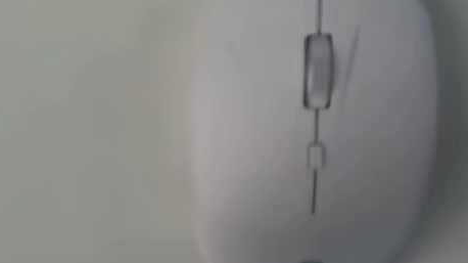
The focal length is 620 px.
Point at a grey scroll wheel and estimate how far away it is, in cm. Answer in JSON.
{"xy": [318, 84], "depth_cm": 14.6}
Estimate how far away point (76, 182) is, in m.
0.186
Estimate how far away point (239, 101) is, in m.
0.149
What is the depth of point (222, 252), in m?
0.167
